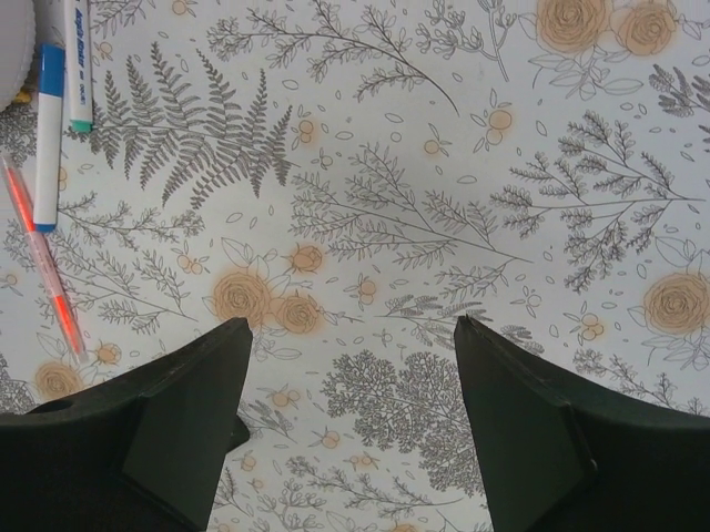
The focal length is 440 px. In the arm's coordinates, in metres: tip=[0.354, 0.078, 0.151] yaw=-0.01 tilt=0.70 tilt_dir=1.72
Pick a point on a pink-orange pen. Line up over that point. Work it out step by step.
Pink-orange pen: at (13, 180)
Where the gripper would land: (381, 261)
Gap right in the picture ≈ -0.254 m
Gap up in the picture ≈ 0.052 m
Picture right, in the arm's axes = (cos(yaw), sin(yaw)) = (cos(-0.01), sin(-0.01)) = (1.000, -0.010)
Picture up, in the arm's axes = (-sin(yaw), cos(yaw)) = (0.010, 1.000)
Move = gap right × picture right + gap up × picture up = -0.254 × (1.000, -0.010) + 0.052 × (0.010, 1.000) = (-0.253, 0.055) m
Target = tip + move = (0.354, 0.078) + (-0.253, 0.055) = (0.101, 0.133) m
Length of the move = √((-0.253)² + 0.055²) = 0.259 m
Lined up to begin with (within 0.02 m)? 0.259 ≥ 0.02, so no
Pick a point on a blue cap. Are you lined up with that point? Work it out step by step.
Blue cap: at (52, 54)
Where the gripper would land: (381, 261)
Gap right in the picture ≈ -0.209 m
Gap up in the picture ≈ 0.131 m
Picture right, in the arm's axes = (cos(yaw), sin(yaw)) = (cos(-0.01), sin(-0.01)) = (1.000, -0.010)
Picture up, in the arm's axes = (-sin(yaw), cos(yaw)) = (0.010, 1.000)
Move = gap right × picture right + gap up × picture up = -0.209 × (1.000, -0.010) + 0.131 × (0.010, 1.000) = (-0.208, 0.133) m
Target = tip + move = (0.354, 0.078) + (-0.208, 0.133) = (0.146, 0.211) m
Length of the move = √((-0.208)² + 0.133²) = 0.247 m
Lined up (within 0.02 m)? 0.247 ≥ 0.02, so no
